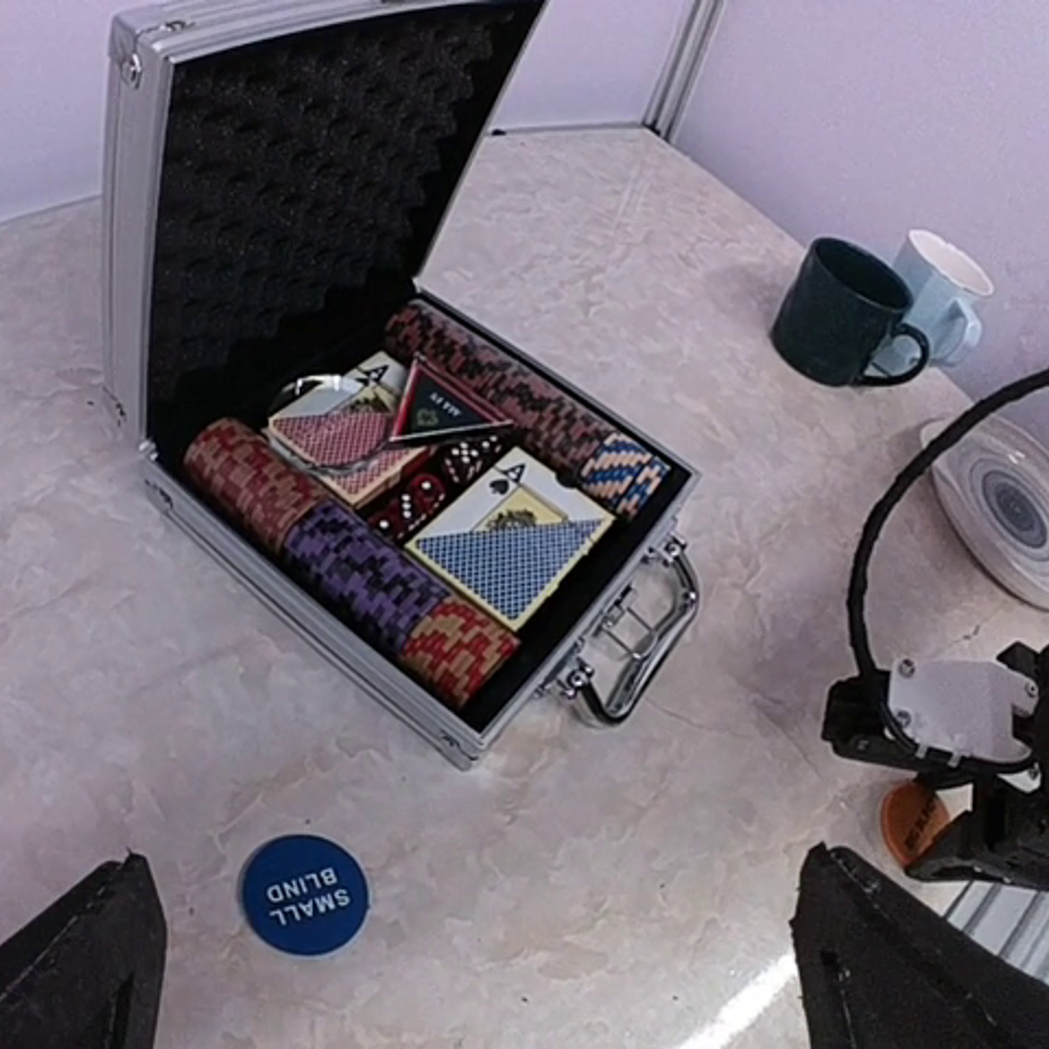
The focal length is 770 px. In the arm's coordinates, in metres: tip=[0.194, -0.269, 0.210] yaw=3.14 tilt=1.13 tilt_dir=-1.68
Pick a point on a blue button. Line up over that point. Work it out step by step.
Blue button: at (304, 901)
Going straight down, the gripper lands at: (358, 993)
Offset right in the picture ~ -0.021 m
Offset up in the picture ~ 0.035 m
Picture right, in the arm's axes = (cos(yaw), sin(yaw)) = (cos(3.14), sin(3.14)) = (-1.000, 0.002)
Picture up, in the arm's axes = (-sin(yaw), cos(yaw)) = (-0.002, -1.000)
Move = offset right * picture right + offset up * picture up = -0.021 * (-1.000, 0.002) + 0.035 * (-0.002, -1.000) = (0.021, -0.035) m
New position = tip + move = (0.194, -0.269) + (0.021, -0.035) = (0.215, -0.304) m
Length of the move = sqrt(0.021**2 + (-0.035)**2) = 0.041 m
Lined up before the move (within 0.02 m)? 0.041 >= 0.02, so no
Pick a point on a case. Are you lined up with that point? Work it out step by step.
Case: at (291, 143)
Going straight down, the gripper lands at: (358, 993)
Offset right in the picture ~ -0.060 m
Offset up in the picture ~ 0.269 m
Picture right, in the arm's axes = (cos(yaw), sin(yaw)) = (cos(3.14), sin(3.14)) = (-1.000, 0.002)
Picture up, in the arm's axes = (-sin(yaw), cos(yaw)) = (-0.002, -1.000)
Move = offset right * picture right + offset up * picture up = -0.060 * (-1.000, 0.002) + 0.269 * (-0.002, -1.000) = (0.059, -0.269) m
New position = tip + move = (0.194, -0.269) + (0.059, -0.269) = (0.253, -0.538) m
Length of the move = sqrt(0.059**2 + (-0.269)**2) = 0.275 m
Lined up (within 0.02 m)? 0.275 >= 0.02, so no
